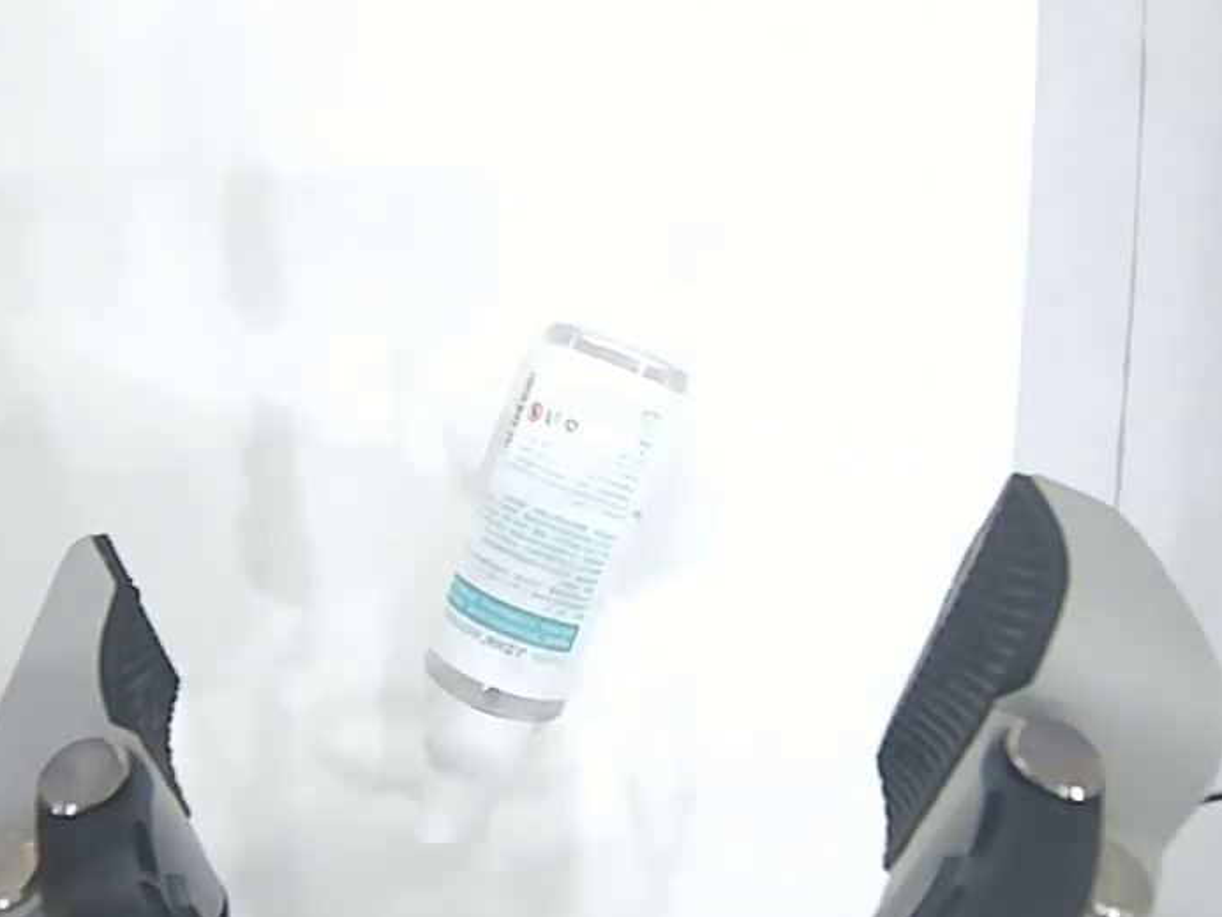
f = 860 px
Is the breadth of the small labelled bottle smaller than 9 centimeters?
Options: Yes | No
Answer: Yes
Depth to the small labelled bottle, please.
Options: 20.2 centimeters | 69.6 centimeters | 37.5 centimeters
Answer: 20.2 centimeters
